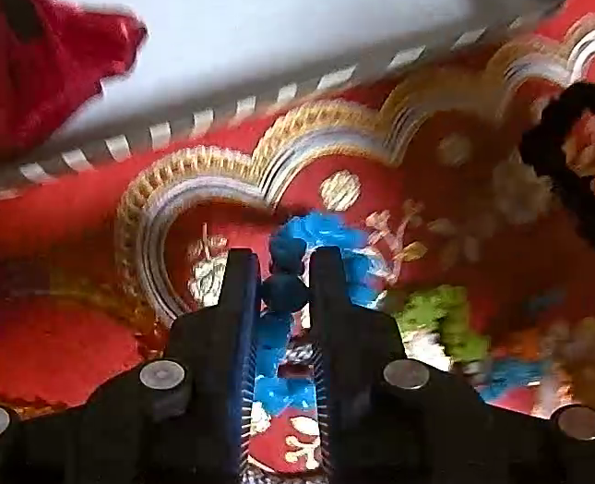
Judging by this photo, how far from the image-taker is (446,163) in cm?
19.2

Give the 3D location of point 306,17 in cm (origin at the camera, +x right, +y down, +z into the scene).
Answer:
(0.3, -7.4, 17.8)

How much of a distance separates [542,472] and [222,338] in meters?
0.06

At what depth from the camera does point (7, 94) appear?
14.1cm

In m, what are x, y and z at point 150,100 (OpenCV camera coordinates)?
(-0.045, -0.042, 0.166)

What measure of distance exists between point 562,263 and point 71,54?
0.19m

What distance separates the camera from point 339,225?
0.579 feet

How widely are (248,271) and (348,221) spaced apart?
2.90 inches

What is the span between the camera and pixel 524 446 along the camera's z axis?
0.07 metres

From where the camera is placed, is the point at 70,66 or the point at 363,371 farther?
the point at 70,66

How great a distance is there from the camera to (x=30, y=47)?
139mm

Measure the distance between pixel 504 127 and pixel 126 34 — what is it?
0.449ft

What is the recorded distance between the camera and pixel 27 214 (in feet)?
0.52

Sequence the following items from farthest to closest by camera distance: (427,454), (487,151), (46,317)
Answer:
(487,151) > (46,317) > (427,454)

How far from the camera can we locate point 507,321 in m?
0.20

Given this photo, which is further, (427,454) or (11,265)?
(11,265)

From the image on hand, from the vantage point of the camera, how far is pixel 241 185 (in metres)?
0.17

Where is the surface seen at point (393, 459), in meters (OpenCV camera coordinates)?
(0.013, 0.031, 0.074)

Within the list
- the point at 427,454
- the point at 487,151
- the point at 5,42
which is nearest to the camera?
the point at 427,454

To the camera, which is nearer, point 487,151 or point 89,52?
point 89,52

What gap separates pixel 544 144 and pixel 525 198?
30mm

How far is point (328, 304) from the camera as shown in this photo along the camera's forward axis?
0.11 meters

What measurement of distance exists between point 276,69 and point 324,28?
0.02 m
